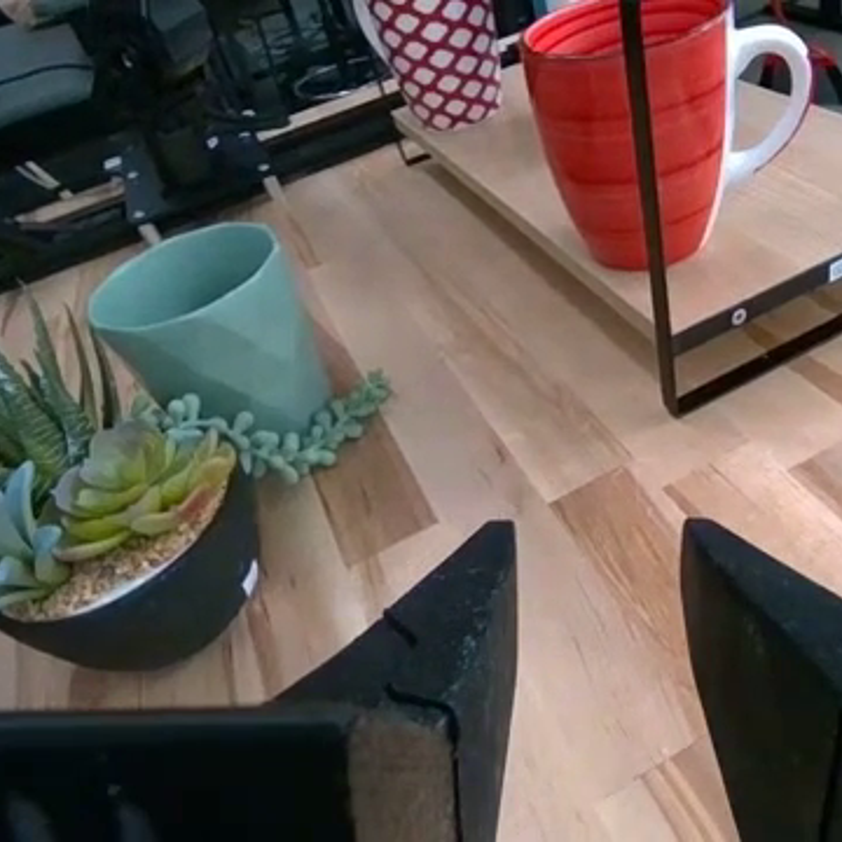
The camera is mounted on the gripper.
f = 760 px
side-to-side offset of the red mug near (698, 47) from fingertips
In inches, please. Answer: 2 inches right or so.
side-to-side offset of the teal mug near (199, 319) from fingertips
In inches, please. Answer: 6 inches left or so.
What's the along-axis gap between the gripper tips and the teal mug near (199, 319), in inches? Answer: Around 8 inches to go.
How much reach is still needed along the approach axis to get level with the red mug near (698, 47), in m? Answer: Roughly 0.22 metres ahead of the tips.
